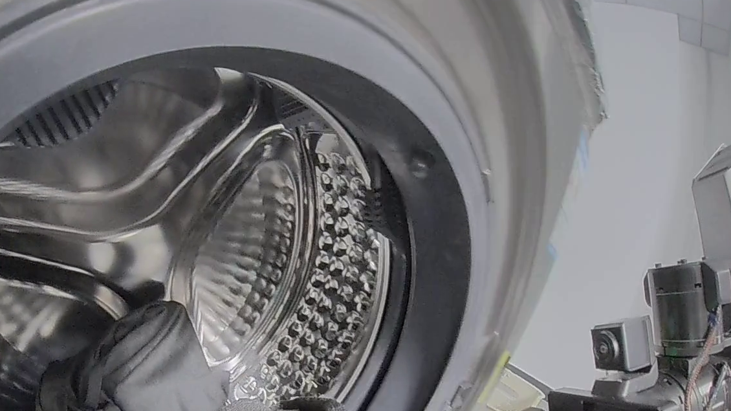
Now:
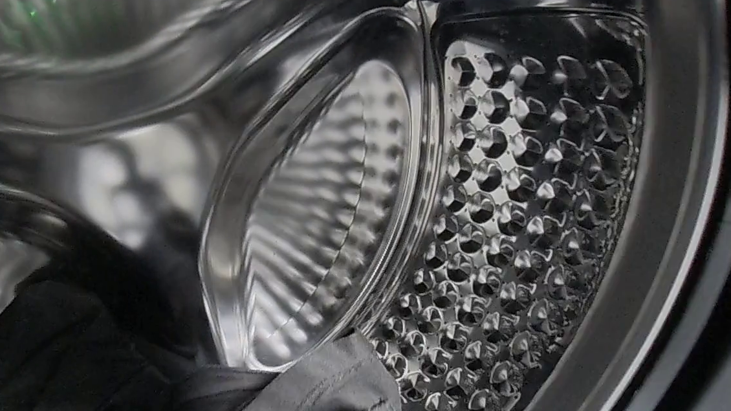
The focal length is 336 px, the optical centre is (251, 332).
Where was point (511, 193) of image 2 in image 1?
[355, 237]
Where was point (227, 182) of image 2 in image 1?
[179, 251]
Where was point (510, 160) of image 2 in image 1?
[353, 216]
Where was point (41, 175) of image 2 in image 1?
[75, 253]
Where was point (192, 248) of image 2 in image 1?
[162, 290]
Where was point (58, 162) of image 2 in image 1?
[85, 246]
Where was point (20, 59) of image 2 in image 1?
[60, 187]
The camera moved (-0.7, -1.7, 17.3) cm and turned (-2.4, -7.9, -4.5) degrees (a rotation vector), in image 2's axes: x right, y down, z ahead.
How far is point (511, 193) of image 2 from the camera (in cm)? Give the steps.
In image 1: (355, 237)
Lens distortion: too large to triangulate
Estimated depth ≈ 21.3 cm
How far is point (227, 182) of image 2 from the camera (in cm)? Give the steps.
In image 1: (179, 251)
Lens distortion: too large to triangulate
Estimated depth ≈ 20.0 cm
